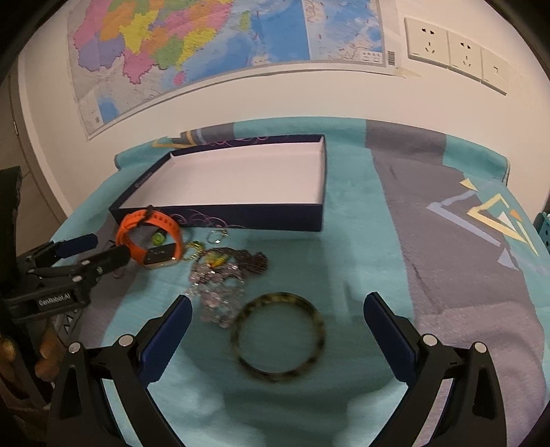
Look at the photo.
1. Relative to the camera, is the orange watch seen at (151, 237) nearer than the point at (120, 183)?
Yes
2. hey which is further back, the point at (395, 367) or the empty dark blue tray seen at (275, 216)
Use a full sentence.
As for the point at (395, 367) and the empty dark blue tray seen at (275, 216), the farther away is the empty dark blue tray seen at (275, 216).
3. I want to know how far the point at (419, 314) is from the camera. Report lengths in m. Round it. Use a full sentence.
In this image, the depth of the point at (419, 314) is roughly 0.12 m.
